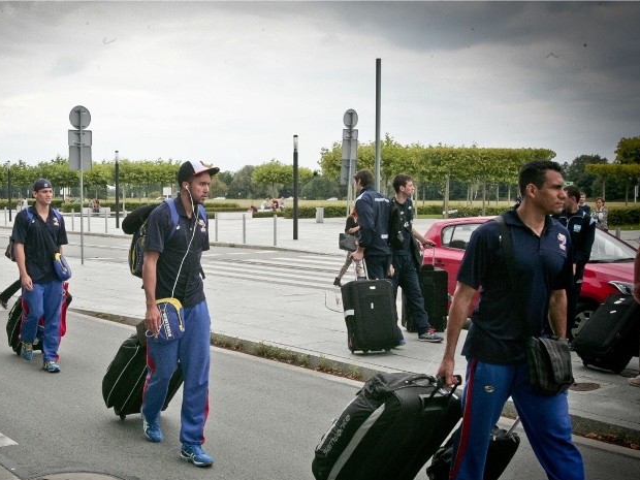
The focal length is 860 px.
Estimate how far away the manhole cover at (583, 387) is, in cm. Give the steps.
Endpoints: (570, 387), (600, 386)
Actual span ~ 26.0 cm
Span in pixels = sqrt((600 - 570)**2 + (387 - 386)**2) = 30 px
Depth = focal length * actual span / span in pixels = 860 * 26.0 / 30 = 745.3 cm
